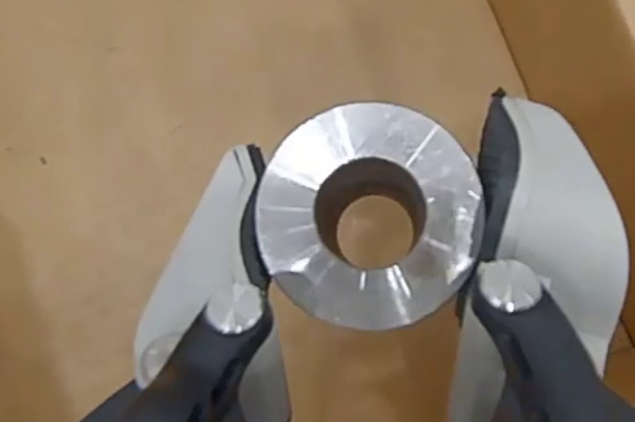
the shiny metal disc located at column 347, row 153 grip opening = 4 cm
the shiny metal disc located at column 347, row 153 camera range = 11 cm
